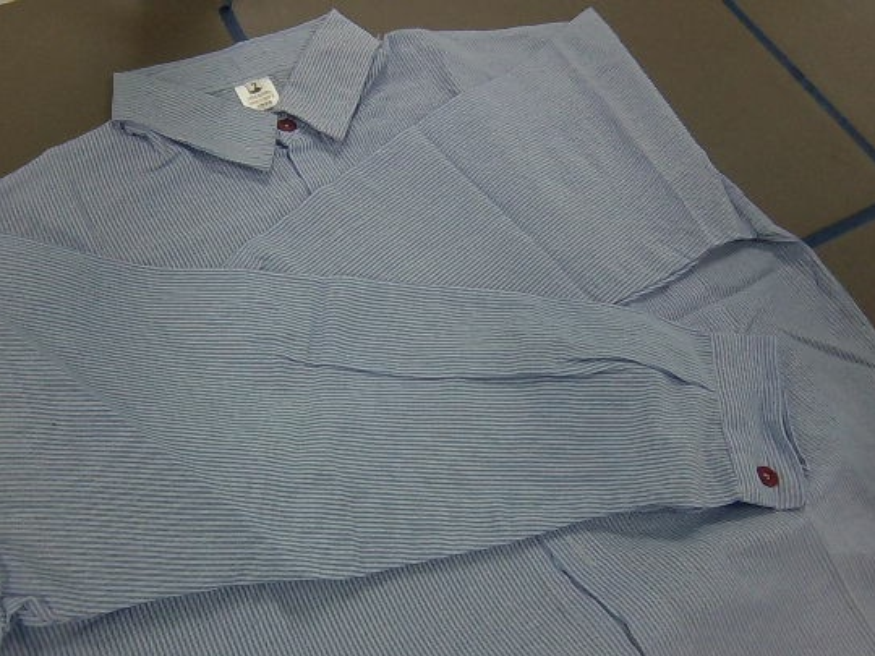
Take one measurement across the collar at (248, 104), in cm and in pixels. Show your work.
Real size ≈ 15.2 cm
Edges: (157, 131), (368, 69)
Size in pixels = √((368 - 157)² + (131 - 69)²) = 220 px
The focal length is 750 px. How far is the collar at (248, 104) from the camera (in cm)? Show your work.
Depth = focal length × real size / size in pixels = 750 × 15.2 / 220 = 51.8 cm
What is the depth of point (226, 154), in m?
0.479
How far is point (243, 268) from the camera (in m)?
0.447
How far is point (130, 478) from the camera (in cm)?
38.3
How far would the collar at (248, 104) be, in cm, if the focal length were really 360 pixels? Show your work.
Depth = focal length × real size / size in pixels = 360 × 15.2 / 220 = 24.9 cm
